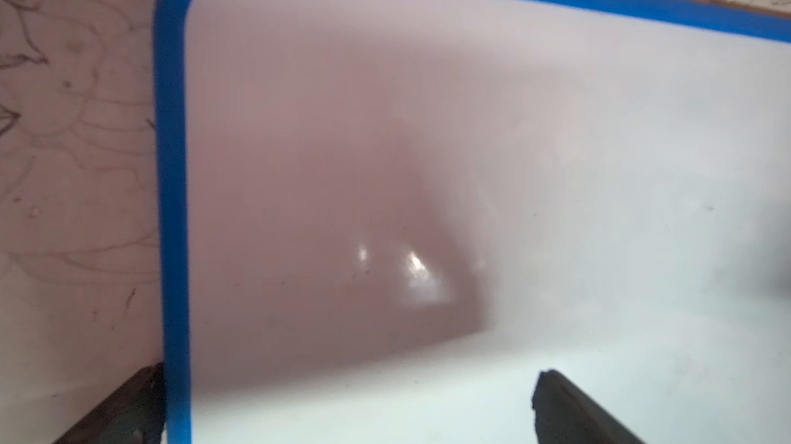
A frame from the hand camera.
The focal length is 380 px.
Q1. is it lined up with the blue-edged whiteboard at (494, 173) within 3 centimetres or not
Write 1 for yes and 0 for no.
A1. 0

Q2. How far ahead of your fingertips is the blue-edged whiteboard, counting only the way the gripper faces? In cm, please. A rough figure will do.
A2. 3 centimetres from the fingertips.

